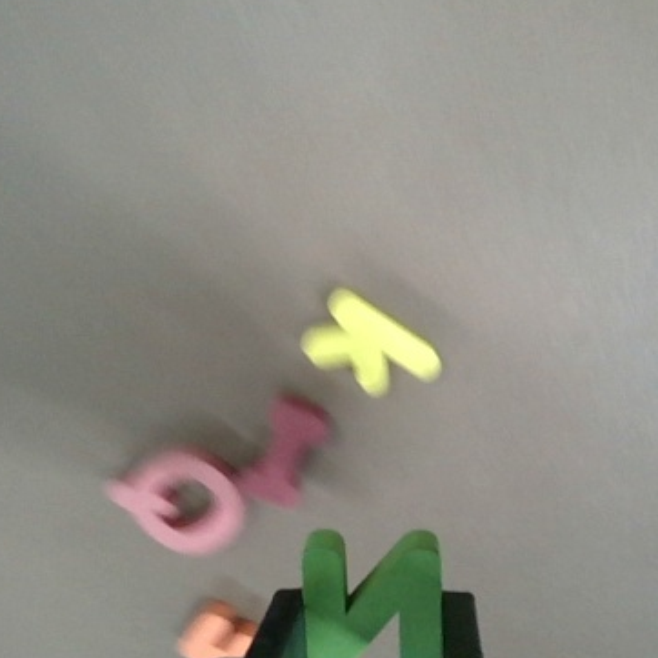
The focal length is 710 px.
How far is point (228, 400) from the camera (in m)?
0.21
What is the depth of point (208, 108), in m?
0.18
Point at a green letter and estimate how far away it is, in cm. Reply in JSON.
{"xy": [404, 584], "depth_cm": 14.5}
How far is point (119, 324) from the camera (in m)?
0.20
